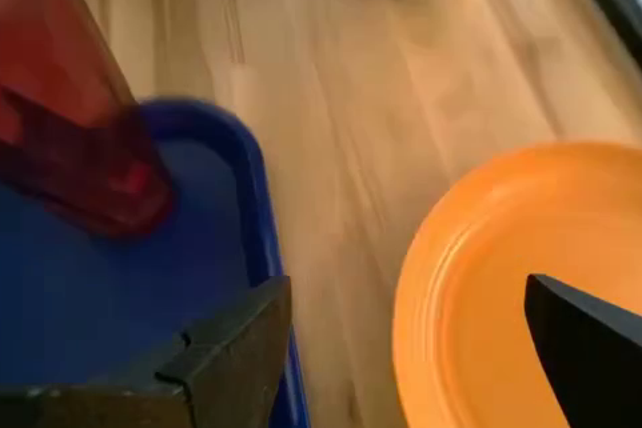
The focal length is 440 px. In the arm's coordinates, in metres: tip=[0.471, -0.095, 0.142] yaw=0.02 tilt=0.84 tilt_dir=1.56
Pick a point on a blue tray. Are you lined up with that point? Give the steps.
Blue tray: at (39, 279)
Where the gripper would land if it went straight down: (381, 377)
Gap right in the picture: about -0.204 m
Gap up in the picture: about 0.052 m
Picture right, in the arm's axes = (cos(yaw), sin(yaw)) = (cos(0.02), sin(0.02)) = (1.000, 0.020)
Picture up, in the arm's axes = (-sin(yaw), cos(yaw)) = (-0.020, 1.000)
Move = gap right * picture right + gap up * picture up = -0.204 * (1.000, 0.020) + 0.052 * (-0.020, 1.000) = (-0.205, 0.048) m
Goal = tip + move = (0.471, -0.095) + (-0.205, 0.048) = (0.266, -0.047) m
Distance to move = sqrt((-0.205)^2 + 0.048^2) = 0.211 m
Lined up (within 0.02 m)? 0.211 >= 0.02, so no
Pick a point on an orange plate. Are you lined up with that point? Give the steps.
Orange plate: at (599, 215)
Where the gripper would land if it went straight down: (381, 377)
Gap right in the picture: about 0.149 m
Gap up in the picture: about 0.105 m
Picture right, in the arm's axes = (cos(yaw), sin(yaw)) = (cos(0.02), sin(0.02)) = (1.000, 0.020)
Picture up, in the arm's axes = (-sin(yaw), cos(yaw)) = (-0.020, 1.000)
Move = gap right * picture right + gap up * picture up = 0.149 * (1.000, 0.020) + 0.105 * (-0.020, 1.000) = (0.147, 0.108) m
Goal = tip + move = (0.471, -0.095) + (0.147, 0.108) = (0.618, 0.013) m
Distance to move = sqrt(0.147^2 + 0.108^2) = 0.182 m
Lined up (within 0.02 m)? 0.182 >= 0.02, so no
